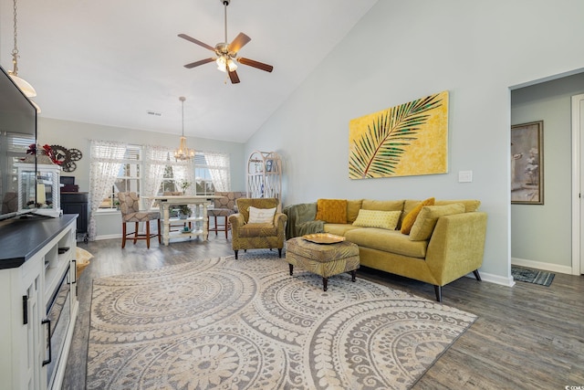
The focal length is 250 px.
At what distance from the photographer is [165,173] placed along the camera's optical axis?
20.7 feet

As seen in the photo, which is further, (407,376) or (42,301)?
(407,376)

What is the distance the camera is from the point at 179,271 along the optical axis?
3.13 meters

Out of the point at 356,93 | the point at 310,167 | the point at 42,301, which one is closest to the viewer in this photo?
the point at 42,301

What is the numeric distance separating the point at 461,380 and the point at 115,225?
639cm

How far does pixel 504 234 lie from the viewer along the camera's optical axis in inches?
107

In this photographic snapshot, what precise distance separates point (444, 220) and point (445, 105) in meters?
1.62

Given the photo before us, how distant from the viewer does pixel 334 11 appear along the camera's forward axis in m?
3.84

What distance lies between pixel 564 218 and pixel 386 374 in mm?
3216

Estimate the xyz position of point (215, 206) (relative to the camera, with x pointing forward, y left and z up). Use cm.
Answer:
(622, 186, -29)

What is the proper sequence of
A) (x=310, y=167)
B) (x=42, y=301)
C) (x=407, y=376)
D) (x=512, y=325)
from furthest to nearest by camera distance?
(x=310, y=167) > (x=512, y=325) > (x=407, y=376) > (x=42, y=301)

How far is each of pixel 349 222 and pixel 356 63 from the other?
261cm

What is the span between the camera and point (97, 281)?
9.16 ft

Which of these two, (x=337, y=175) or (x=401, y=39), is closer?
(x=401, y=39)

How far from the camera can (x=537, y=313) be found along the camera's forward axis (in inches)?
80.5

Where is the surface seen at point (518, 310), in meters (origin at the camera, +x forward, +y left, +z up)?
(2.11, -1.88, -0.95)

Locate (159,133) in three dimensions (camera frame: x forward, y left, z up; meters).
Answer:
(6.17, 3.22, 1.48)

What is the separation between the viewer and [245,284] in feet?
8.84

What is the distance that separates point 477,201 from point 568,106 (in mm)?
1610

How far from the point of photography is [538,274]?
9.70 ft

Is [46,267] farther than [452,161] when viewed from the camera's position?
No

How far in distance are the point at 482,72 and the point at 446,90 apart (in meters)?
0.37

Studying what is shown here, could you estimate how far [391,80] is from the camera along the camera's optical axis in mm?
3709
